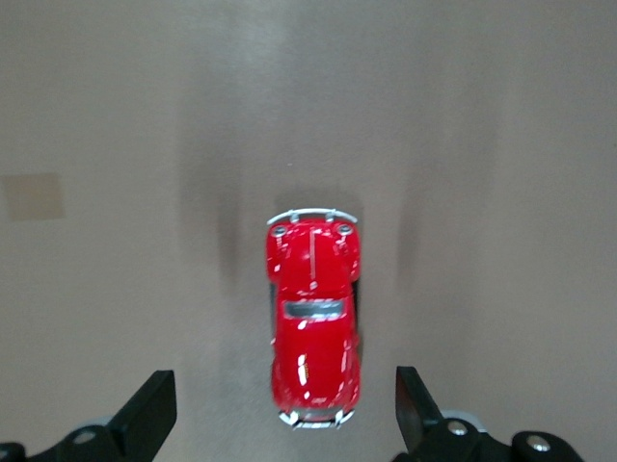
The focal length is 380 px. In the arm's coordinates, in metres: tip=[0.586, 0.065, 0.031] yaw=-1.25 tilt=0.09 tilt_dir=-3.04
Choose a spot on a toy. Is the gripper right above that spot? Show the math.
Toy: at (313, 322)
Spot straight below the gripper: (289, 367)
Gap right in the image ≈ 0.011 m
Gap up in the image ≈ 0.022 m
Image right, in the arm's axes = (cos(yaw), sin(yaw)) = (cos(-1.25), sin(-1.25)) = (0.315, -0.949)
Image up, in the arm's axes = (-sin(yaw), cos(yaw)) = (0.949, 0.315)
Move = gap right · image right + gap up · image up = 0.011 · (0.315, -0.949) + 0.022 · (0.949, 0.315) = (0.024, -0.004) m
Target = tip + move = (0.586, 0.065) + (0.024, -0.004) = (0.610, 0.061) m
Distance to move = √(0.024² + (-0.004)²) = 0.024 m
Lined up (within 0.02 m)? 0.024 ≥ 0.02, so no
